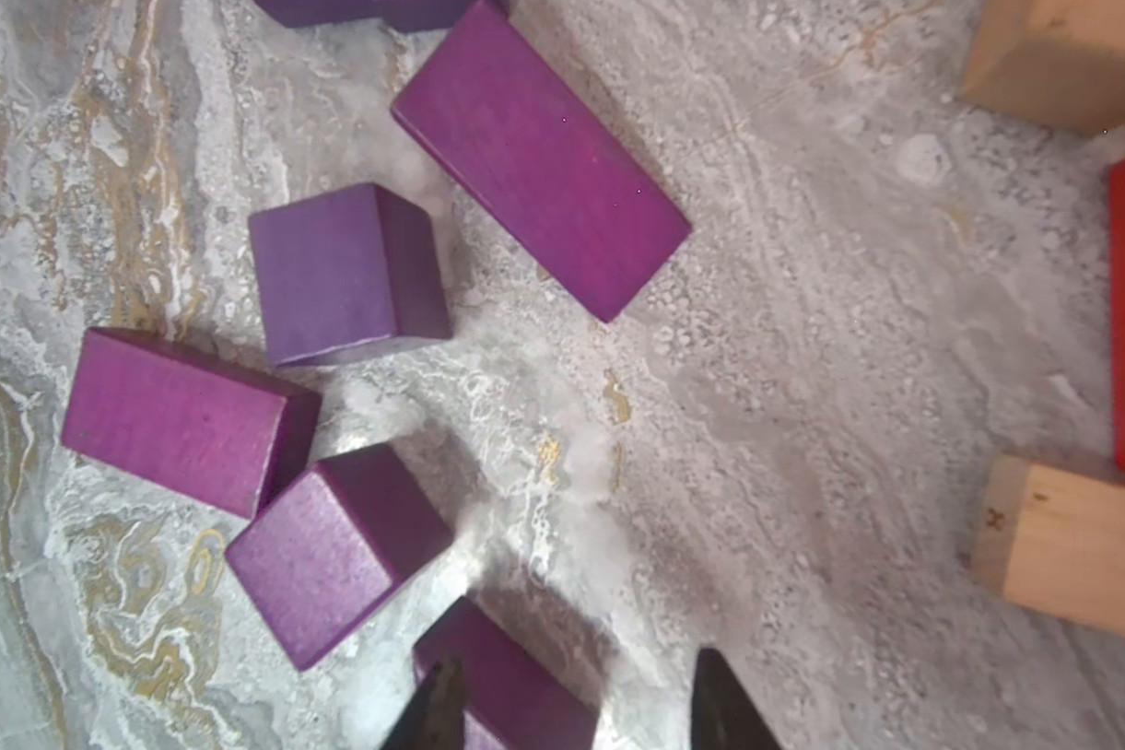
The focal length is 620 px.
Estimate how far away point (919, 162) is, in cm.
13.4
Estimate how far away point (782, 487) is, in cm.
13.7
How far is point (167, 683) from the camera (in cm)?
16.4
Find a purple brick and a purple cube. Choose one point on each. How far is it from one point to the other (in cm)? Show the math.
Purple brick: pixel (491, 111), depth ~ 13.0 cm
Purple cube: pixel (196, 423), depth ~ 14.8 cm
Offset across the image ~ 9.6 cm
Depth offset = 14.8 - 13.0 = 1.8 cm
Total distance = sqrt(offset across the image**2 + depth offset**2) = sqrt(9.6**2 + 1.8**2) = 9.8 cm
